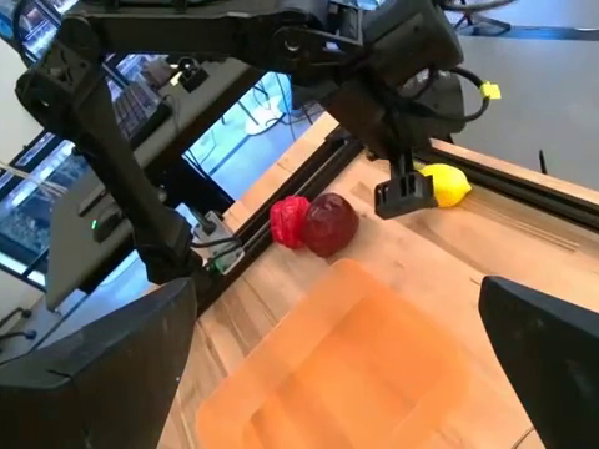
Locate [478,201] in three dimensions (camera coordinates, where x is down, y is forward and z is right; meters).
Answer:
(-0.028, 0.495, 0.221)

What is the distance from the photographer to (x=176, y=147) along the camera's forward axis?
875mm

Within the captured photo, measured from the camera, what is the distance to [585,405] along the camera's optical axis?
0.072m

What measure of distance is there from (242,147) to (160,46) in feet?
8.676

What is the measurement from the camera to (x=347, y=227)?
55.4 cm

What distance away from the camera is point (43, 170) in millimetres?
2904

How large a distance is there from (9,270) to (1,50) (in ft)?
5.210

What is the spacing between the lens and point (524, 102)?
1726mm

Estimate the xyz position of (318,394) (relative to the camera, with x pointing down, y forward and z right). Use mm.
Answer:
(194, 460, 22)

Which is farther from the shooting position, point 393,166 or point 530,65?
point 530,65

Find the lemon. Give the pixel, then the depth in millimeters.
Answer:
(444, 186), 493 millimeters

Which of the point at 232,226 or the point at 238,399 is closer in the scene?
the point at 238,399

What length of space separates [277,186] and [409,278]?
36.3 centimetres

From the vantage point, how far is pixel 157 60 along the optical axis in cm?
112.7

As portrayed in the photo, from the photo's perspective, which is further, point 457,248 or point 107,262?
point 107,262

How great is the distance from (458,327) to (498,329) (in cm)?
34.8

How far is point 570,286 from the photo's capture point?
377 millimetres

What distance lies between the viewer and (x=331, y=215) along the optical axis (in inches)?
21.67
